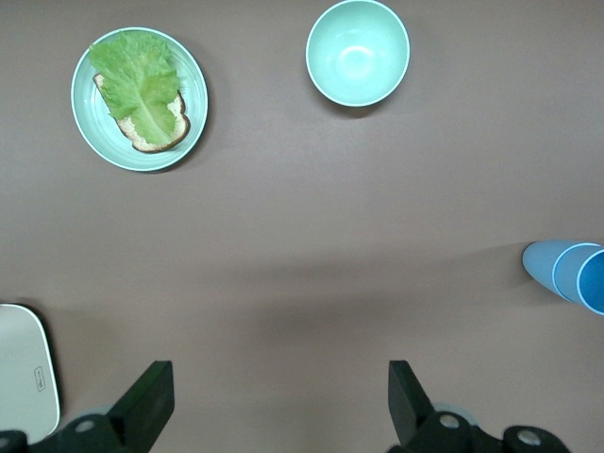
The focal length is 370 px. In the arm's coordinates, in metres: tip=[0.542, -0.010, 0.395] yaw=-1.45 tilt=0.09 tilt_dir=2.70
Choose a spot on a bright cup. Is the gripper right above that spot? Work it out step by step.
Bright cup: pixel (579, 269)
Where the gripper would land: (310, 229)
Gap right in the image ≈ 0.314 m
Gap up in the image ≈ -0.030 m
Image right, in the arm's axes = (cos(yaw), sin(yaw)) = (cos(-1.45), sin(-1.45)) = (0.121, -0.993)
Image up, in the arm's axes = (-sin(yaw), cos(yaw)) = (0.993, 0.121)
Move = gap right * image right + gap up * image up = 0.314 * (0.121, -0.993) + (-0.030) * (0.993, 0.121) = (0.008, -0.315) m
Goal = tip + move = (0.542, -0.010) + (0.008, -0.315) = (0.550, -0.325) m
Distance to move = sqrt(0.008^2 + (-0.315)^2) = 0.315 m
Lined up (within 0.02 m)? 0.315 >= 0.02, so no
